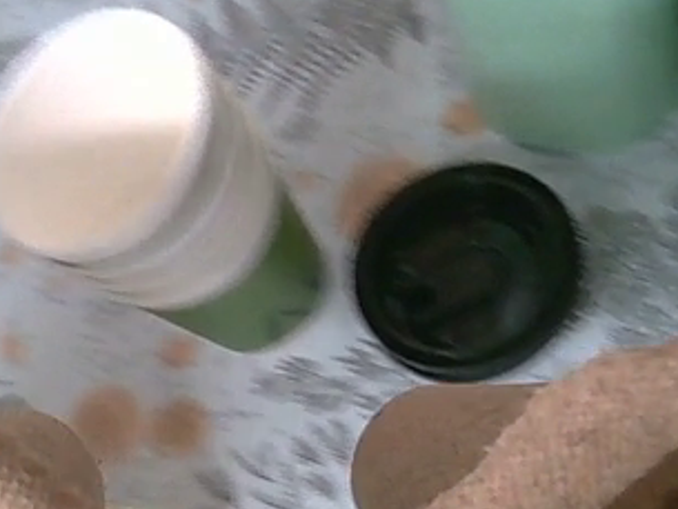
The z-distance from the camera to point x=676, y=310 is 353 mm.
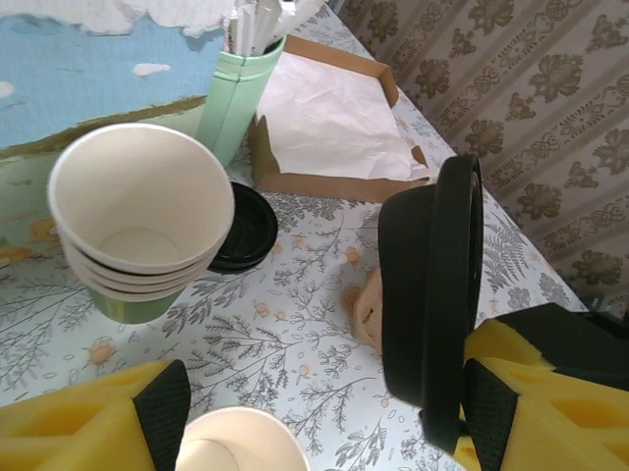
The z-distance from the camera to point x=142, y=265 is 184 mm.
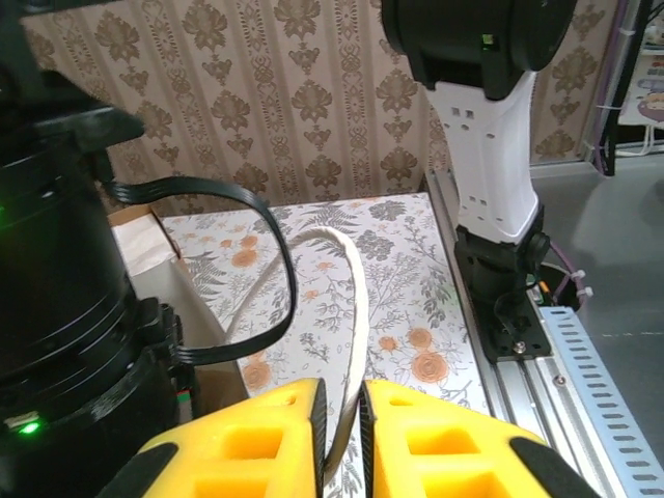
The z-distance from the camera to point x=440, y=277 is 555 mm.
